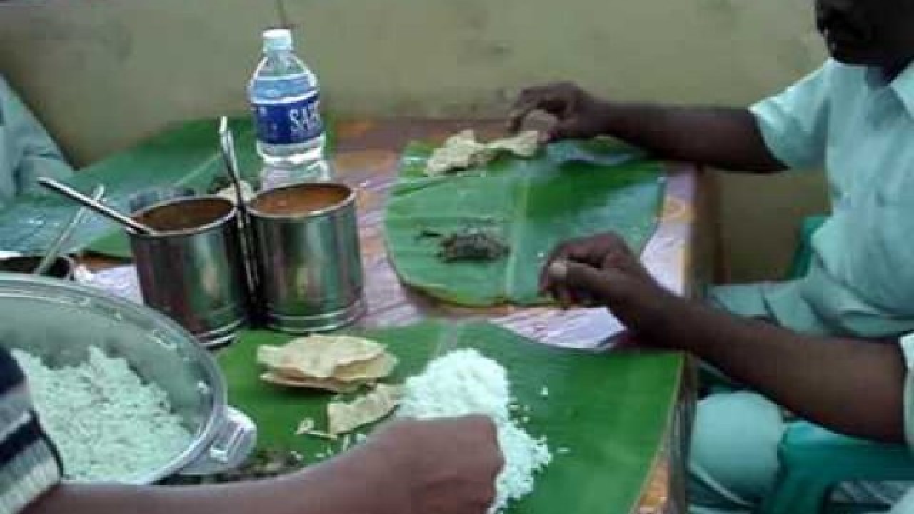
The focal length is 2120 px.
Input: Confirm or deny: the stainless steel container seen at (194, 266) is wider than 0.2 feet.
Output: Yep
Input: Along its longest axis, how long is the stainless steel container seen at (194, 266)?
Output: 0.5 feet
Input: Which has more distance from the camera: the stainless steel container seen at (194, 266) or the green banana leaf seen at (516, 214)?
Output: The green banana leaf
